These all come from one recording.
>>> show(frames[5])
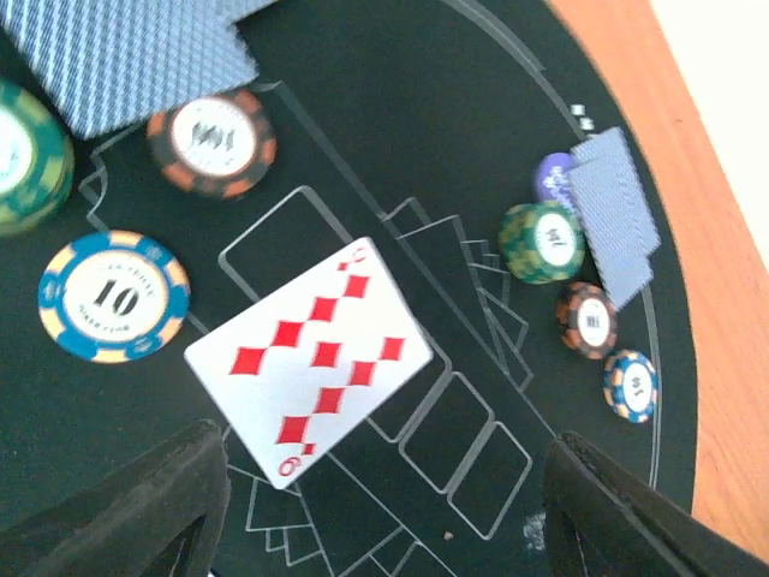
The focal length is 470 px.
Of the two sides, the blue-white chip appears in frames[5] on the left.
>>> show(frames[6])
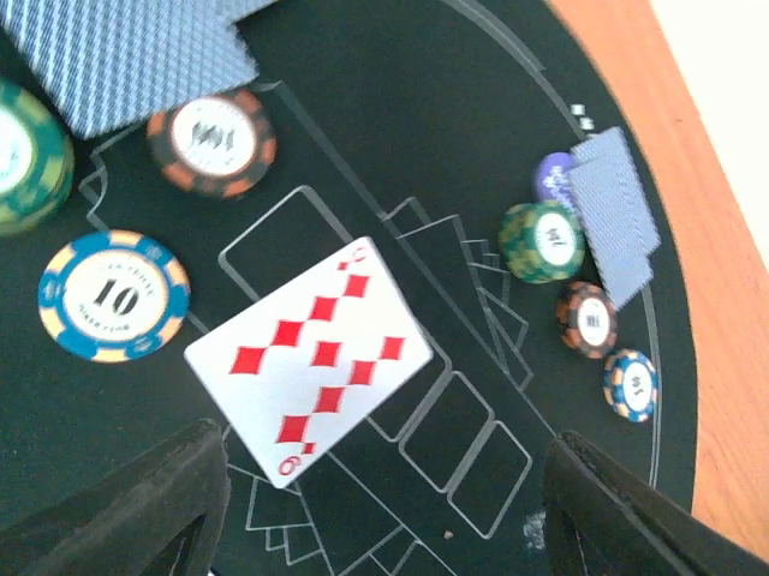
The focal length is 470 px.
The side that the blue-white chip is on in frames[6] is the left.
